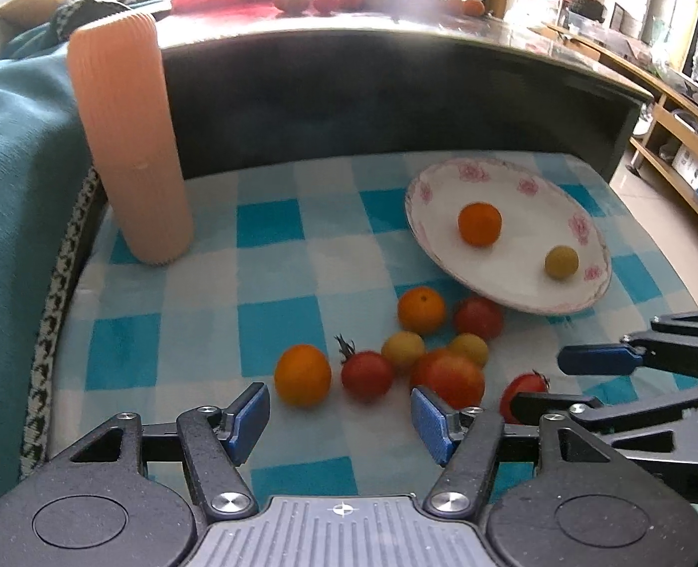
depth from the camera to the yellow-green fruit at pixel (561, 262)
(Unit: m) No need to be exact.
about 0.26 metres
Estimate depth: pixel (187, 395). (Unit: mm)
about 201 millimetres
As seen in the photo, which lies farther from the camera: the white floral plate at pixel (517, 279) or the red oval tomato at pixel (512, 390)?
the white floral plate
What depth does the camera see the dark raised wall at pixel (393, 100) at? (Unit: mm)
about 318 millimetres
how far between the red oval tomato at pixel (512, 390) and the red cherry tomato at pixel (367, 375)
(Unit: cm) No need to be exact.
about 9 centimetres
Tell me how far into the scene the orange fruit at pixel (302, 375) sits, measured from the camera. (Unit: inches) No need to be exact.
about 7 inches
